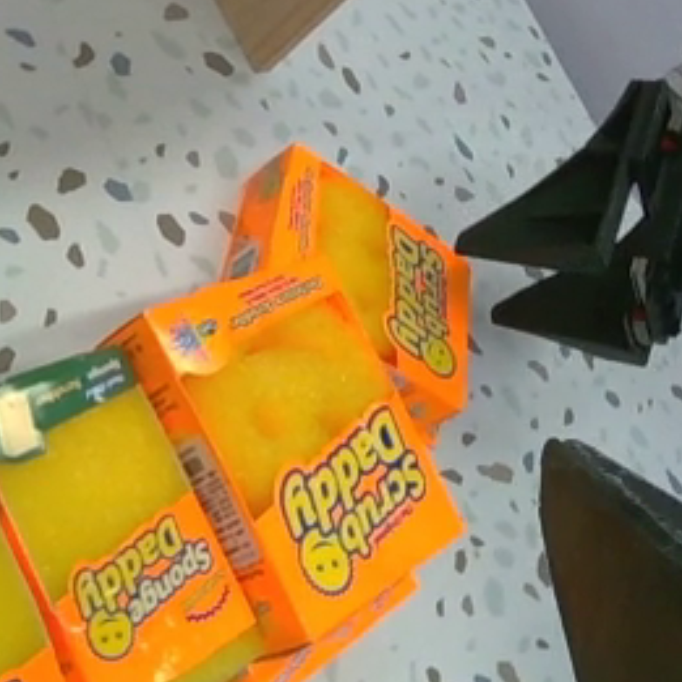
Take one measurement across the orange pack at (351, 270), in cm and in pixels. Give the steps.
Physical span ≈ 14.8 cm
Opposite edges: (245, 190), (466, 358)
Span in pixels = sqrt((466 - 245)^2 + (358 - 190)^2) = 278 px
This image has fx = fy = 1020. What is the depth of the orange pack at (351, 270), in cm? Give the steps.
Distance from the camera = focal length * physical span / span in pixels = 1020 * 14.8 / 278 = 54.3 cm
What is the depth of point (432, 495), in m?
0.42
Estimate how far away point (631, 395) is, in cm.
71.7
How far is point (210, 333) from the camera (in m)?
0.38
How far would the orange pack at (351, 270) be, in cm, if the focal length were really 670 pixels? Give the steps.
Distance from the camera = focal length * physical span / span in pixels = 670 * 14.8 / 278 = 35.7 cm
